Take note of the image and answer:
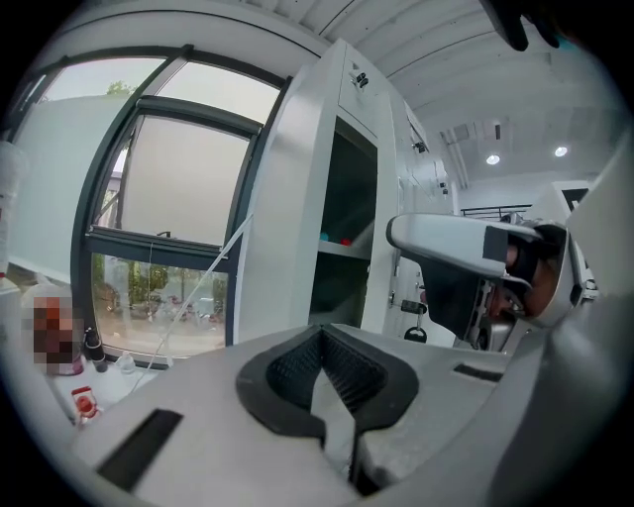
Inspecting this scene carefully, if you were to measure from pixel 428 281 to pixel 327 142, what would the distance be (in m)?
0.216

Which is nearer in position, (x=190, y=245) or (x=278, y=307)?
(x=278, y=307)

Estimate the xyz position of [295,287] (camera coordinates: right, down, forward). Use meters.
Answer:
(-0.026, 0.040, 0.167)

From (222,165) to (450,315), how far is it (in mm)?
1089

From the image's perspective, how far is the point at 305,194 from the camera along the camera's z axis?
171 mm

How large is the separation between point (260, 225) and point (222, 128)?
2.858ft

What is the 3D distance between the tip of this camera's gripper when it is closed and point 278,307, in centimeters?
10.0

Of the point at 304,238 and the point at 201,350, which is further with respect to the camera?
the point at 201,350

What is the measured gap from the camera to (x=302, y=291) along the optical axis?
0.564ft

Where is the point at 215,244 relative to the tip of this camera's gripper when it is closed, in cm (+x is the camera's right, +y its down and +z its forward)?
(-57.2, -9.9, 61.4)

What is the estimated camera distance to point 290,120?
1.037 feet

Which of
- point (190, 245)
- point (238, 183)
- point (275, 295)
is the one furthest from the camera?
point (238, 183)

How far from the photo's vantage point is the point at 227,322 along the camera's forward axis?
68.1 centimetres

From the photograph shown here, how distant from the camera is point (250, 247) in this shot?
0.435m

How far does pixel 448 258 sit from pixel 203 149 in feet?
3.778

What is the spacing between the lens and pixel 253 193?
729 mm

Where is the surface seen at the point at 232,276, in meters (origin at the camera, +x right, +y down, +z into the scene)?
(-0.443, 0.126, 0.702)

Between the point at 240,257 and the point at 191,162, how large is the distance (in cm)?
66.0

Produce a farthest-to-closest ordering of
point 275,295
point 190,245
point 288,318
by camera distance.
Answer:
point 190,245
point 275,295
point 288,318

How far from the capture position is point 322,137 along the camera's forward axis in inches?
7.15

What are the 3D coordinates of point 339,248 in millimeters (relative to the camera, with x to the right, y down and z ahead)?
(38, -8, 270)

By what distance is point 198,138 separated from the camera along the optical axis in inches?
24.65

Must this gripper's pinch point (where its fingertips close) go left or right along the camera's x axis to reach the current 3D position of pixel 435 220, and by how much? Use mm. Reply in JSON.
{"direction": "right", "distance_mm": 69}

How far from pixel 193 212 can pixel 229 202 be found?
216 millimetres

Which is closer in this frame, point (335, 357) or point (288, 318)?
point (335, 357)

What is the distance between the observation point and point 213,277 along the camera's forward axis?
0.750m

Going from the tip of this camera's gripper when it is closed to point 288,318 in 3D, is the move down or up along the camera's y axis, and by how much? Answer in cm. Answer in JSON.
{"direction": "down", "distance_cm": 2.3}
